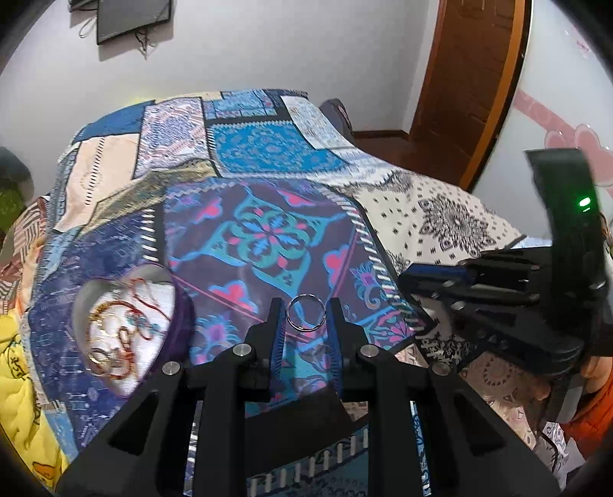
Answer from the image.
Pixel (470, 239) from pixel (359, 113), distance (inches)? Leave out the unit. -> 69.4
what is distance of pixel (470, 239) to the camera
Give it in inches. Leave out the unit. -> 8.5
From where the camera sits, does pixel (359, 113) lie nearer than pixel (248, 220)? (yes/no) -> no
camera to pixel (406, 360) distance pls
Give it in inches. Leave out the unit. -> 6.4
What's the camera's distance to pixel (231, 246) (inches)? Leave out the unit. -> 7.5
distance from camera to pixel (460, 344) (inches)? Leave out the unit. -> 6.1
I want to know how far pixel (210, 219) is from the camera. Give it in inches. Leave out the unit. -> 8.1
